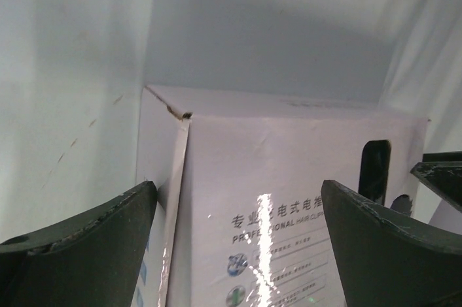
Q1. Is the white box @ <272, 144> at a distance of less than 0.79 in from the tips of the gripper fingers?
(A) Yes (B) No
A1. (B)

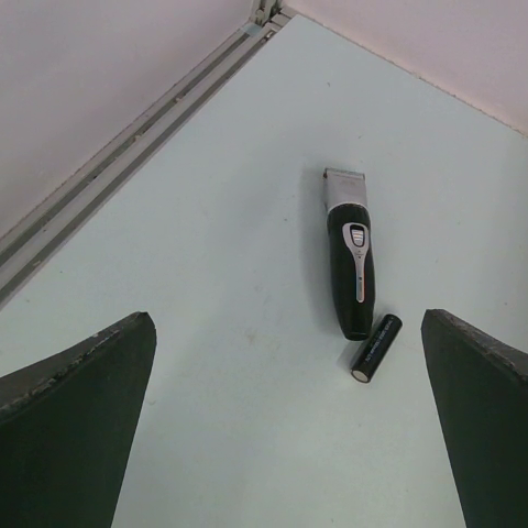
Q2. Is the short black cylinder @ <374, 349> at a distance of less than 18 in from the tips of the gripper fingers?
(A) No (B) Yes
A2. (B)

